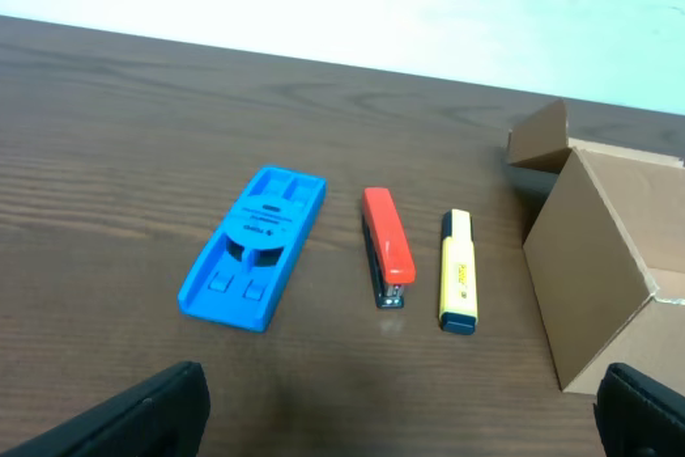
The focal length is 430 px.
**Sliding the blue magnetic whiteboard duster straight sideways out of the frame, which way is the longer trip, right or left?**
right

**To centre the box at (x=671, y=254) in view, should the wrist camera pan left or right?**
right

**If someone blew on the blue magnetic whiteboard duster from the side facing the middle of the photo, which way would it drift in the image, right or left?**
left

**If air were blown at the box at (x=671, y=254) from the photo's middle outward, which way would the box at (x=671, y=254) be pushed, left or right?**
right

